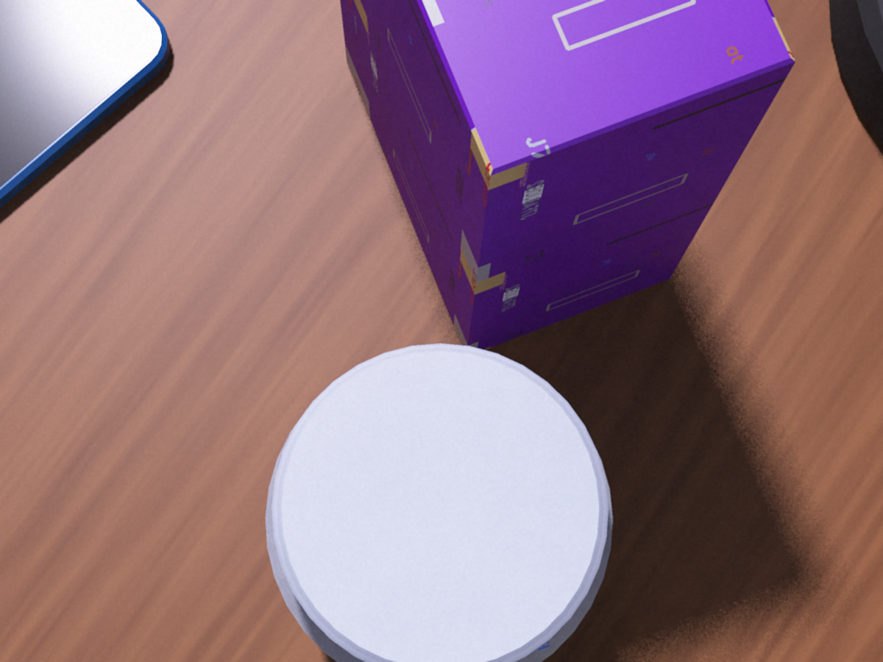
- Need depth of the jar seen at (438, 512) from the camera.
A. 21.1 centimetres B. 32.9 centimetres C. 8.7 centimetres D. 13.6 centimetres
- B
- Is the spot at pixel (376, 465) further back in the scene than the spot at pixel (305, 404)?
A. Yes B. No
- B
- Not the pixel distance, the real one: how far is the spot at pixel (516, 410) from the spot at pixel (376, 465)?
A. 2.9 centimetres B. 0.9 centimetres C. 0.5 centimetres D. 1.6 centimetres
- A
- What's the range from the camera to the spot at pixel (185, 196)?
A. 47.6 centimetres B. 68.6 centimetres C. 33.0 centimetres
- A
